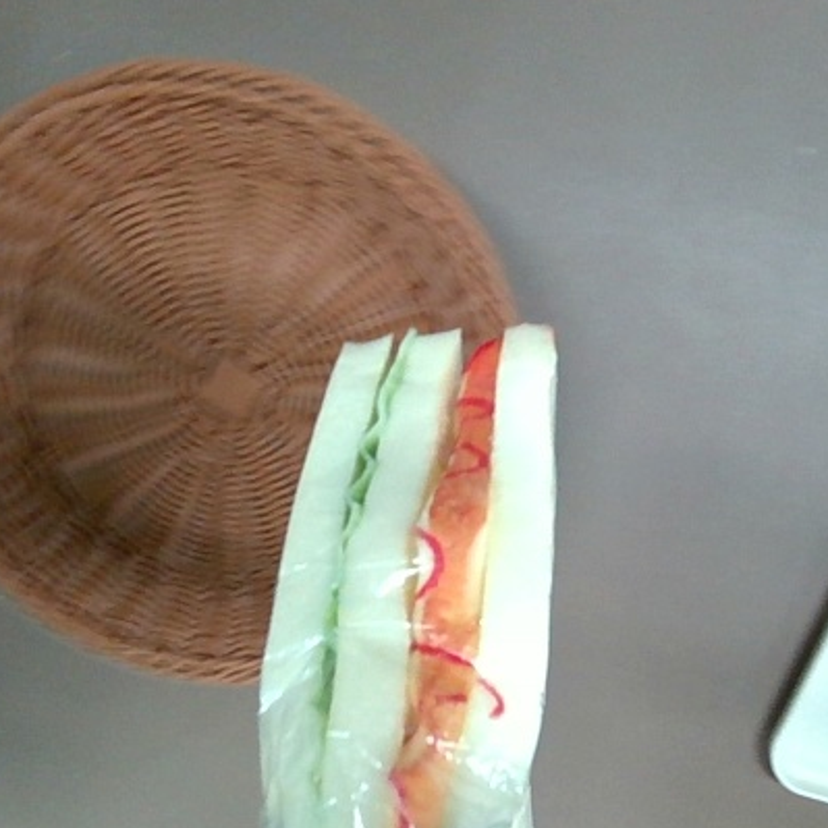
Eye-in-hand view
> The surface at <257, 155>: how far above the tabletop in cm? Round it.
3
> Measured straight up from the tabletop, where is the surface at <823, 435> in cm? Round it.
0
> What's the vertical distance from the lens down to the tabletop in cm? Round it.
44
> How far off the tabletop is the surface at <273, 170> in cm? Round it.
2
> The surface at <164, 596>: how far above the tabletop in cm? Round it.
3
